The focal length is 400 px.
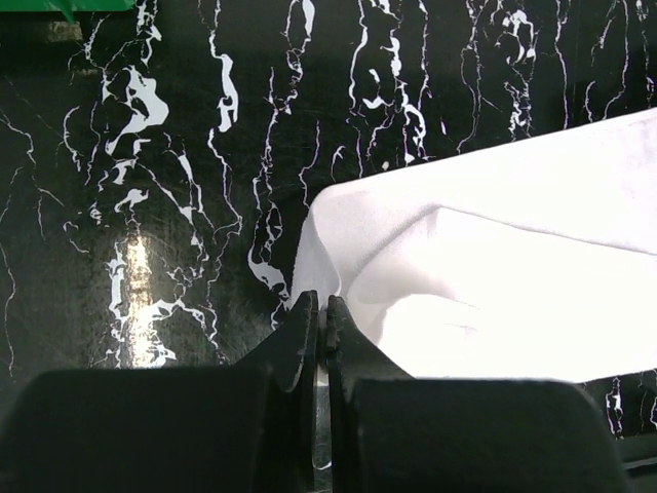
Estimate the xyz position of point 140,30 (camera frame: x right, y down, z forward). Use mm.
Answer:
(-123, -143, 256)

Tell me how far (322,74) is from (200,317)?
0.20 m

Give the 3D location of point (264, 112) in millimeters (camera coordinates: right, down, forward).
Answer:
(-46, -97, 282)

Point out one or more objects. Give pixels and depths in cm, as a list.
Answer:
- cloth [493,277]: 34.0 cm

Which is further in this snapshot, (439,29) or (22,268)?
(439,29)

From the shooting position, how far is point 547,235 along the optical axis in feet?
1.16

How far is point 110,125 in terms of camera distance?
25.6cm

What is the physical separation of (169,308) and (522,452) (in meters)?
0.27

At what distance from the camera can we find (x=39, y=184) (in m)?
0.25

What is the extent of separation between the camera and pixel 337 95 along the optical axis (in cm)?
29.5

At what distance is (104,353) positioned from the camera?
0.868 feet

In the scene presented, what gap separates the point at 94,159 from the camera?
10.04 inches

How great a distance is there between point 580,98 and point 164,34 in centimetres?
34.6

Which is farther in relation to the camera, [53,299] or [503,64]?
[503,64]

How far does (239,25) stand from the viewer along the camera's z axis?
0.27 meters

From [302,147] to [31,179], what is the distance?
17.4 centimetres

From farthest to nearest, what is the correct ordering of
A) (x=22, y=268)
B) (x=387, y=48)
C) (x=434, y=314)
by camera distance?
(x=434, y=314), (x=387, y=48), (x=22, y=268)

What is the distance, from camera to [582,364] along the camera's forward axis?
36.9 centimetres
